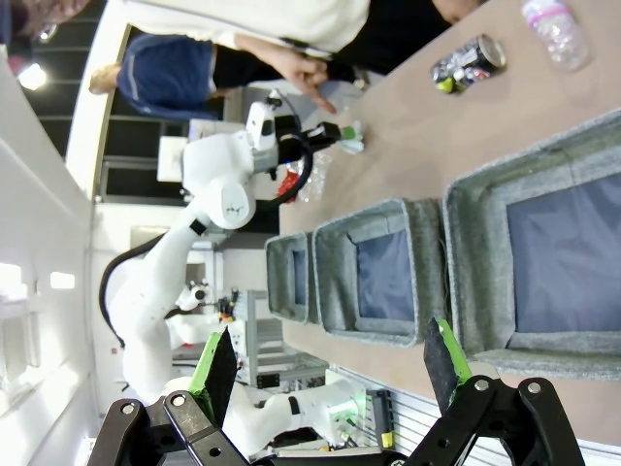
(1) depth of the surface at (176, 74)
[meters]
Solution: Around 1.93 m.
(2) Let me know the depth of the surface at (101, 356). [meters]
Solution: Estimated at 4.76 m.
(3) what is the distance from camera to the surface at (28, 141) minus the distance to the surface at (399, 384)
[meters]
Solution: 1.75 m more distance.
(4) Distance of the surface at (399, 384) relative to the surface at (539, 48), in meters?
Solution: It's about 0.59 m.
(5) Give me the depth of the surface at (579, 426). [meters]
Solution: I'd say 0.28 m.
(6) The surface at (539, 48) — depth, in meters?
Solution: Roughly 0.33 m.
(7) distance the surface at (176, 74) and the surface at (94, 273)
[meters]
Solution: It comes to 4.27 m.
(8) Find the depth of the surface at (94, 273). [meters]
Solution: The surface at (94, 273) sits about 4.95 m away.
